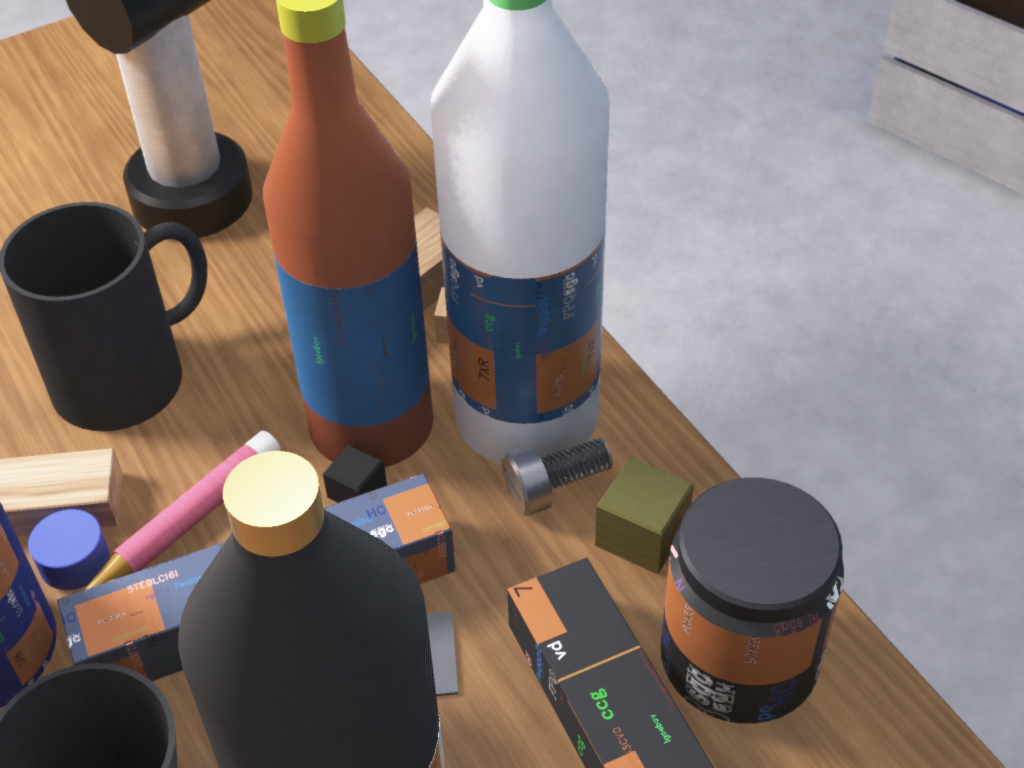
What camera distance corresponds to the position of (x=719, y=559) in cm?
68.0

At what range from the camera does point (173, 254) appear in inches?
38.80

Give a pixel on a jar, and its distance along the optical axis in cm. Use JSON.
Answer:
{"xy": [750, 599], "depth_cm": 66.5}

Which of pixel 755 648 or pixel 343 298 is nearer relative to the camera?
pixel 755 648

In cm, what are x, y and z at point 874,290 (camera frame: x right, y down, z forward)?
(51.4, -13.3, 205.8)

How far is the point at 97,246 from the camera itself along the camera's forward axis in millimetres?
875

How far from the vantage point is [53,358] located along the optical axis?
83.8 centimetres

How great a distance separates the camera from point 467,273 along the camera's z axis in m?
0.753

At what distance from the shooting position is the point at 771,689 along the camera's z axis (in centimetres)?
71.2

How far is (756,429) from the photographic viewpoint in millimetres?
1893

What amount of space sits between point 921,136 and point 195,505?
1.695 metres

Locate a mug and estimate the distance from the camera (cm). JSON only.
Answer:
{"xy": [105, 329], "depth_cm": 82.2}

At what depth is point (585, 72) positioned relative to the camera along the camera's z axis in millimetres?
691

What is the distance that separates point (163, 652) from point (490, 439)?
220 millimetres

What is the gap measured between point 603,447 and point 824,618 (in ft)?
0.628

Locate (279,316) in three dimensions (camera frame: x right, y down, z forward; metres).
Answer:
(-0.151, -0.044, 0.944)

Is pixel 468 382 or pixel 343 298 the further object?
pixel 468 382

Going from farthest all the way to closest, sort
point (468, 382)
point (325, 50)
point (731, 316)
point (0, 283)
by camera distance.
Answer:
point (731, 316), point (0, 283), point (468, 382), point (325, 50)

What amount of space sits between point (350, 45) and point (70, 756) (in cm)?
192.4
